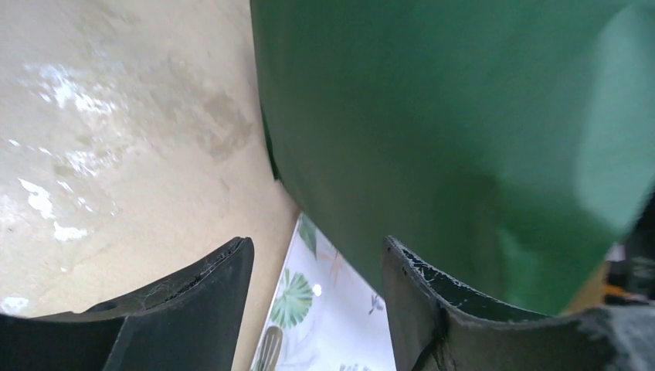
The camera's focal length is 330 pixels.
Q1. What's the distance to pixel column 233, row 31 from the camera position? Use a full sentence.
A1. The estimated depth of pixel column 233, row 31 from the camera is 0.465 m.

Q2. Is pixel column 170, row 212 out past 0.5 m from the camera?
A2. no

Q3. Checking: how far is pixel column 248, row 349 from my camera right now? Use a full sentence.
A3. Judging by eye, pixel column 248, row 349 is 0.394 m from the camera.

